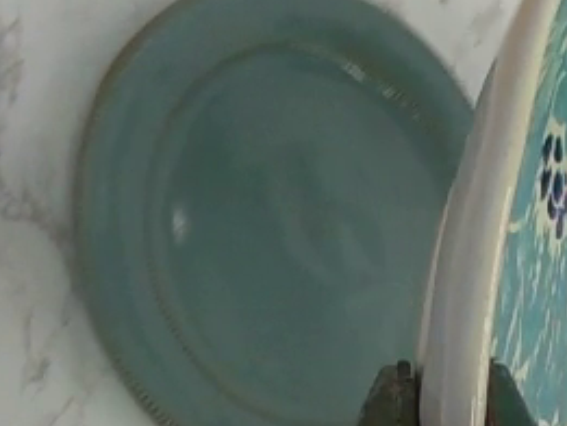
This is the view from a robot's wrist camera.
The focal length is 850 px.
Prompt: Camera-to-point at column 528, row 320 range in mm?
Response: approximately 177 millimeters

Prompt: Find the distance between the point at column 81, row 114 and the camera. [mm]
Response: approximately 337 millimeters

Prompt: please estimate depth for the point at column 257, row 157
[mm]
Response: approximately 357 millimeters

Prompt: From this vantage point, how far off is the point at column 418, row 159 in mm?
Response: approximately 412 millimeters

Prompt: Range to the point at column 285, row 79 in mm?
Response: approximately 369 millimeters

Prompt: Say the depth of the point at column 259, row 138. [mm]
Response: approximately 359 millimeters

Prompt: Depth of the point at column 344, row 307 from the viewer in mm?
Response: approximately 374 millimeters

Prompt: Tell me the distance between the point at column 528, row 320 and the point at column 257, row 157. [mm]
Response: approximately 196 millimeters

